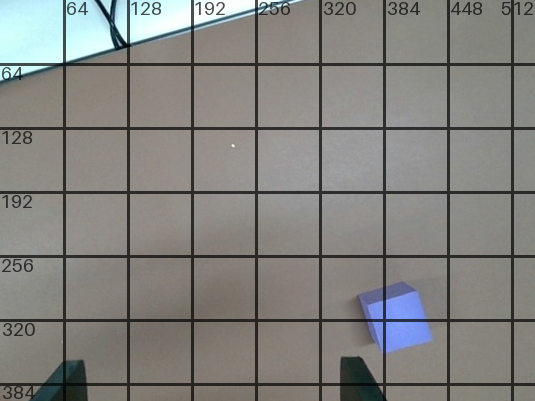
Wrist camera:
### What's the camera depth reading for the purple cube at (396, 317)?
Around 504 millimeters.

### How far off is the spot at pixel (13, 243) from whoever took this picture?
Around 575 millimeters.

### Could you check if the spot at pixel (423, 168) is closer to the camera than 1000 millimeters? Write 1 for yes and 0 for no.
1

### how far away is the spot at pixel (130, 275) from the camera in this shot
Around 570 millimeters.

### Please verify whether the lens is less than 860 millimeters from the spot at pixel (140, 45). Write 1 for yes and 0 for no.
1

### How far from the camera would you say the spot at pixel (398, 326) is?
Around 504 millimeters.

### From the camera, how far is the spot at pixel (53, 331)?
Around 572 millimeters.

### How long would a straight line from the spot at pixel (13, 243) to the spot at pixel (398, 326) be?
Around 517 millimeters.

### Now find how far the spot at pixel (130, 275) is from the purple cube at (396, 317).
Around 341 millimeters.

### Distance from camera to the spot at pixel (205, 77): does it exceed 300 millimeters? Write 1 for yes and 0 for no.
1

